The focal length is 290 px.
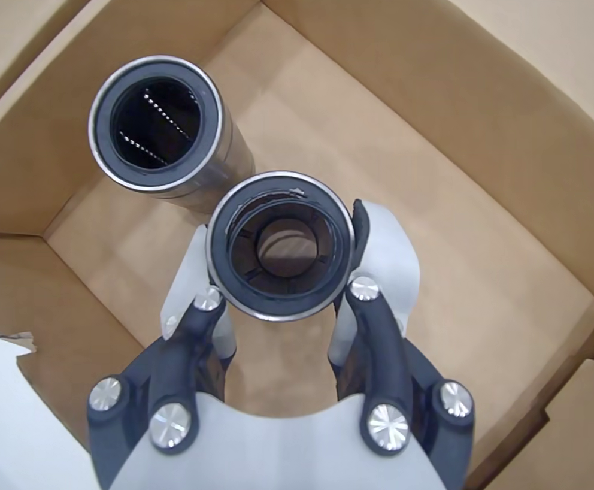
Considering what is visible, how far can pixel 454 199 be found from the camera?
0.162 m

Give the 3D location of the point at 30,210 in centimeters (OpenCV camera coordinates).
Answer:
(-15.0, -1.9, 15.2)

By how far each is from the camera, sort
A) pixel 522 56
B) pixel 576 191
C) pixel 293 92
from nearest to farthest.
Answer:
pixel 522 56 < pixel 576 191 < pixel 293 92

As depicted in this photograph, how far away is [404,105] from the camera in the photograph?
155mm

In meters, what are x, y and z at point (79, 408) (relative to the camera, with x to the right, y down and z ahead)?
(-0.087, 0.066, 0.113)

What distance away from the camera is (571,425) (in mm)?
139

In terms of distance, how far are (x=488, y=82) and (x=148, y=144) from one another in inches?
5.71

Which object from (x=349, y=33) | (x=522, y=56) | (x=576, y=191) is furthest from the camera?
(x=349, y=33)

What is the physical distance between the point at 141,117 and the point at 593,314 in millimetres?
257

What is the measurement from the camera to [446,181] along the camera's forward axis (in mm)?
163

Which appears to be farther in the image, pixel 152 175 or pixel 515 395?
pixel 515 395

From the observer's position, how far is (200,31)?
0.155m

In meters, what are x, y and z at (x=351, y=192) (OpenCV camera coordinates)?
(0.031, -0.030, 0.164)

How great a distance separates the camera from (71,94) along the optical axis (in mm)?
126

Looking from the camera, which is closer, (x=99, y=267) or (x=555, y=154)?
(x=555, y=154)

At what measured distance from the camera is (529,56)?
0.322 ft

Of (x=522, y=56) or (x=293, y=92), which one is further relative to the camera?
(x=293, y=92)

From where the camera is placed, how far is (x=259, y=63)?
167 millimetres

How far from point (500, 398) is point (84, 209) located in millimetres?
268

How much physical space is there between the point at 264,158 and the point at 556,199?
15.2 centimetres

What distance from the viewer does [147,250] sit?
16.9cm

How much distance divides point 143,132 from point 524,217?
0.643 feet

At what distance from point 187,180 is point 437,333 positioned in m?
0.151
